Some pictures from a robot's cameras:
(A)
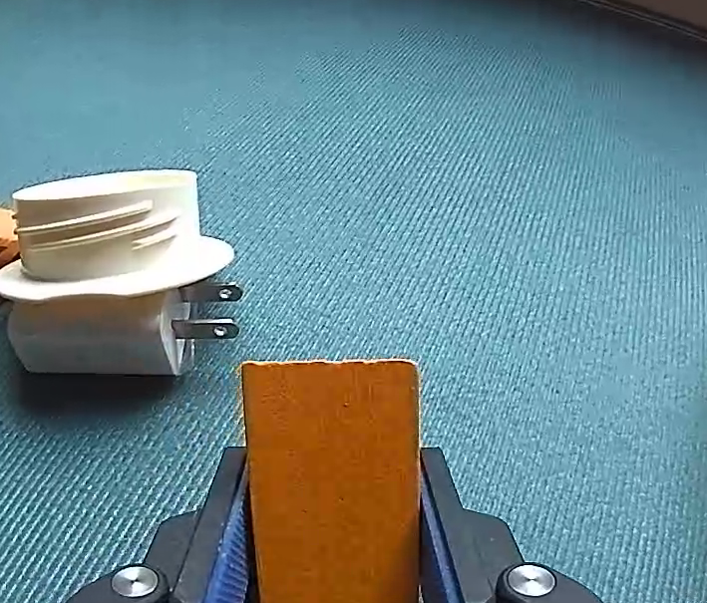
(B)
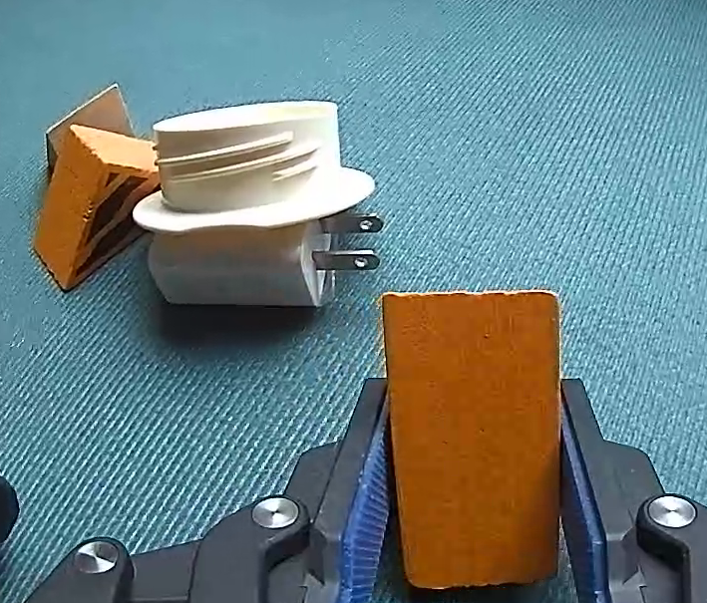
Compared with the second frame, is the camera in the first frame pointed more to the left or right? right
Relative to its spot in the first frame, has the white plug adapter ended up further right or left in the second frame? right
